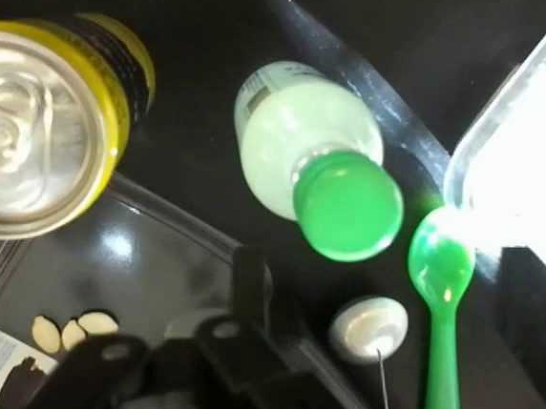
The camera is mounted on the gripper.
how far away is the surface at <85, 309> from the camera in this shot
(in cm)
around 35.1 cm
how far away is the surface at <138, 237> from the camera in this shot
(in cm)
around 34.2 cm
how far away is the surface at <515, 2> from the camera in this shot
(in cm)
around 32.4 cm
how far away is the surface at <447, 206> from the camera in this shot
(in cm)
around 35.0 cm
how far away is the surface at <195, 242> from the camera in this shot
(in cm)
around 34.5 cm
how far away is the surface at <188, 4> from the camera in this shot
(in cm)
around 31.3 cm
